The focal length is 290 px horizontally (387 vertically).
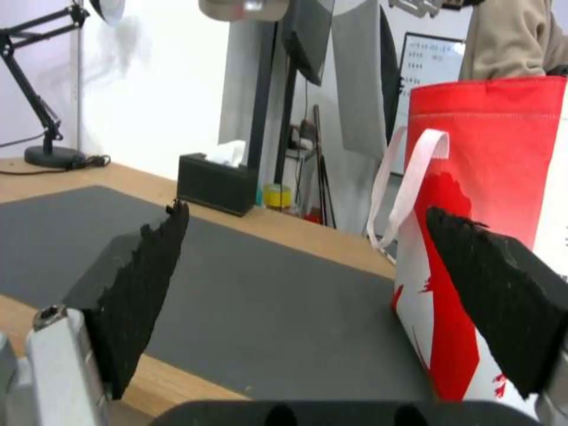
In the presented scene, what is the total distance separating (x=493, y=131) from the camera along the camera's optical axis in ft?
0.895

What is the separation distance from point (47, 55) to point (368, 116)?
154.8 centimetres

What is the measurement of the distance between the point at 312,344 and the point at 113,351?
35.3 cm

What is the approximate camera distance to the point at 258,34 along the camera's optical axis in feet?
3.495

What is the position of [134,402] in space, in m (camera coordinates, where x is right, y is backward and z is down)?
(-0.156, -0.296, 0.147)

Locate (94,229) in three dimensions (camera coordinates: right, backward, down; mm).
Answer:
(-360, -543, 21)

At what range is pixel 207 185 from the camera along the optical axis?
0.770 meters

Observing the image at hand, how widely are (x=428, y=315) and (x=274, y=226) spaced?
1.579 ft

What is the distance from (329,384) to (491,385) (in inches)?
6.47

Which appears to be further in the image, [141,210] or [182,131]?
[182,131]

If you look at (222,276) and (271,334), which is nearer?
(271,334)

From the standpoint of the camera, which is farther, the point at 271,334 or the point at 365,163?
the point at 365,163

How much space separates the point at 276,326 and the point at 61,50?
1.038 meters

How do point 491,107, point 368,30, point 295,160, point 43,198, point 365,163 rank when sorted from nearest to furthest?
point 491,107 < point 43,198 < point 368,30 < point 295,160 < point 365,163

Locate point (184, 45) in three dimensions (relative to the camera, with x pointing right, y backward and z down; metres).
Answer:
(-0.310, -0.888, -0.395)

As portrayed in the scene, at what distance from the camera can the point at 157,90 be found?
92.8 centimetres

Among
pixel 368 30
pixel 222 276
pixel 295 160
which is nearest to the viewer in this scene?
pixel 222 276

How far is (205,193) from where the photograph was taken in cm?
77.5

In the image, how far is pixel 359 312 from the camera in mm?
497

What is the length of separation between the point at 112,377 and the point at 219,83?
895 mm

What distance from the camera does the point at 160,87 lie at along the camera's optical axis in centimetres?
92.5

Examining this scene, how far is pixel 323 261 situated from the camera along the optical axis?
642 millimetres

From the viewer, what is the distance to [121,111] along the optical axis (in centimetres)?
96.2
